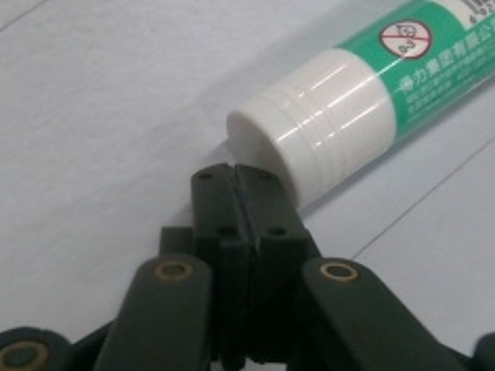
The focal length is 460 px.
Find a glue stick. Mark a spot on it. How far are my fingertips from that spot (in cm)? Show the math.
Where the fingertips would meet: at (219, 227), depth ≈ 10.8 cm
Glue stick: at (321, 124), depth ≈ 9.6 cm
Forward = object depth − fingertip depth = 9.6 − 10.8 = -1.2 cm
Right of the fingertips ≈ 2.1 cm
Down from the fingertips ≈ -2.1 cm
Total distance = √(forward² + right² + down²) = √((-1.2)² + 2.1² + (-2.1)²) = 3.2 cm
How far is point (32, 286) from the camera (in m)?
0.102
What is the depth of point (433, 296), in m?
0.115
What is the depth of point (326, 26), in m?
0.113
